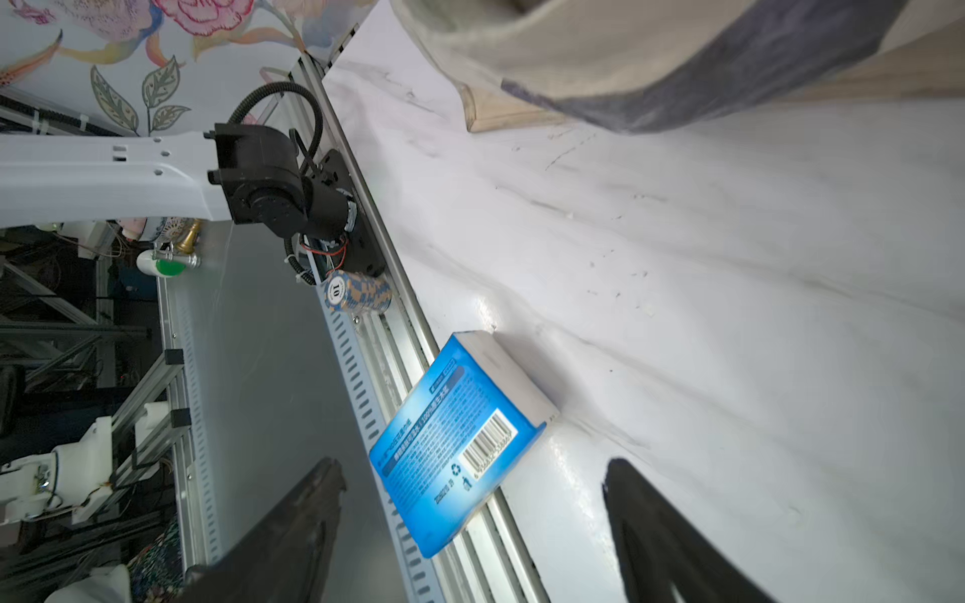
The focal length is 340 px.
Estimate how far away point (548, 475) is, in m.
0.278
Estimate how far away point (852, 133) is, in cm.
21.0
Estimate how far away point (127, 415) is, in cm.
68.7
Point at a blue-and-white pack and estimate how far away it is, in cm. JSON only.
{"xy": [474, 415], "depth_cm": 24.3}
